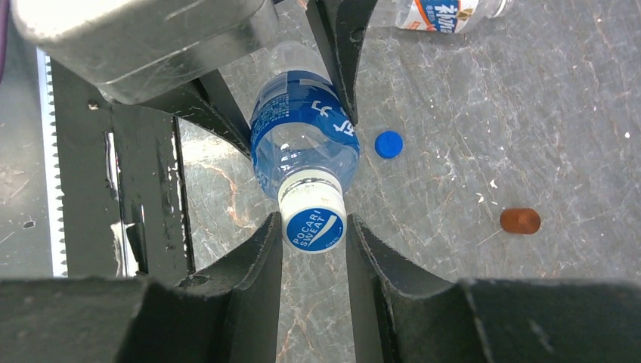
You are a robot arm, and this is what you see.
- Width of the solid blue cap greater than 50 mm?
- no
- What's the depth of the solid blue cap in this frame?
- 364 mm
